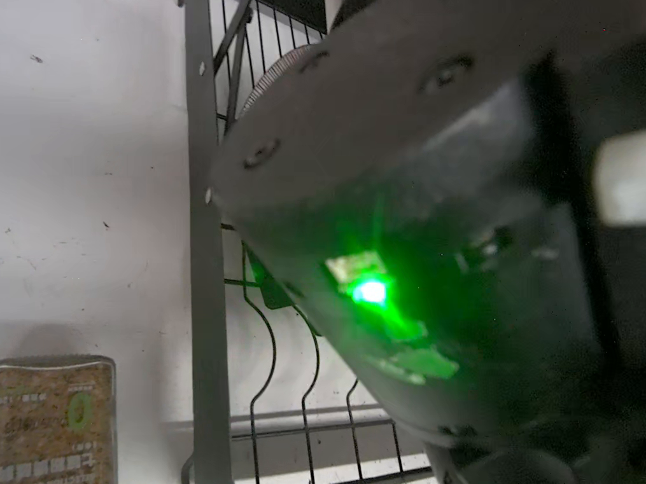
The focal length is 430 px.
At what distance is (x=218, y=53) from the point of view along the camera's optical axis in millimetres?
282

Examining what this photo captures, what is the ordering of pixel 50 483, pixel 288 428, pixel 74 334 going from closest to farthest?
pixel 50 483, pixel 74 334, pixel 288 428

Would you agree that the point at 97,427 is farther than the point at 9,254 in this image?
No

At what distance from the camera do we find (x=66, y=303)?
0.775 ft

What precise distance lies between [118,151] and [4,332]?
13.3 cm

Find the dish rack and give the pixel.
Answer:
[202,243]

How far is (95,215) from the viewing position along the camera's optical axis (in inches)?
10.54

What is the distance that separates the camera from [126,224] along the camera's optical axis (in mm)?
277

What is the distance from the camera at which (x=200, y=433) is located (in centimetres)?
20.8

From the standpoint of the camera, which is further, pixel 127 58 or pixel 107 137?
pixel 127 58

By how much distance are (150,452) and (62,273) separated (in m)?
0.11

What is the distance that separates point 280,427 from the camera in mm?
272

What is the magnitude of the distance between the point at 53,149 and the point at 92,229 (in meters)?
0.06

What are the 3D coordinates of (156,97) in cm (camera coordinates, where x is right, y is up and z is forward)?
(-12.8, 10.2, 33.7)

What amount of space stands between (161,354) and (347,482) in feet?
0.45

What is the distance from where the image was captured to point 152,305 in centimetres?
26.2

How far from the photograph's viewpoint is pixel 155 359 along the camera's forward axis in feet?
0.81

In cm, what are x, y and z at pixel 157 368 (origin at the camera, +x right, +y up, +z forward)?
(-9.9, -7.1, 24.7)
